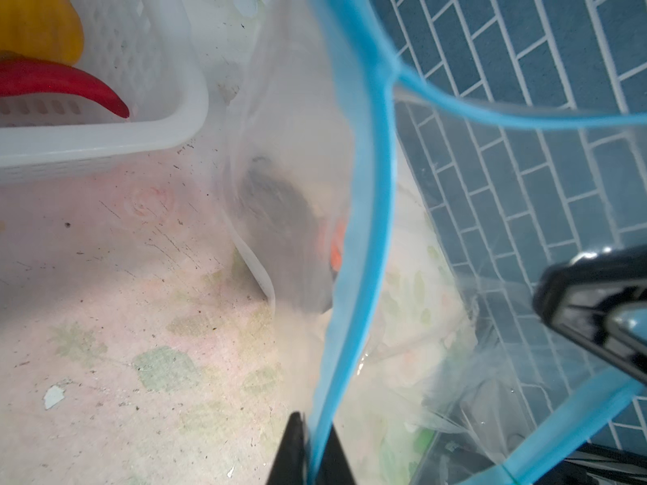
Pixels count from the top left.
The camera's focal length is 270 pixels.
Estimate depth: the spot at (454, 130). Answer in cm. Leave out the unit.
54.4
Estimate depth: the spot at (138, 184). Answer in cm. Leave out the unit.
21.5
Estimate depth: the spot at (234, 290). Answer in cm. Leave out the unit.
24.7
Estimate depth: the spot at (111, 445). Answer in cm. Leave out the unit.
16.6
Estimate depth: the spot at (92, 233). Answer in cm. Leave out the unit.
18.8
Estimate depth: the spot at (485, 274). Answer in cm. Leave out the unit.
58.1
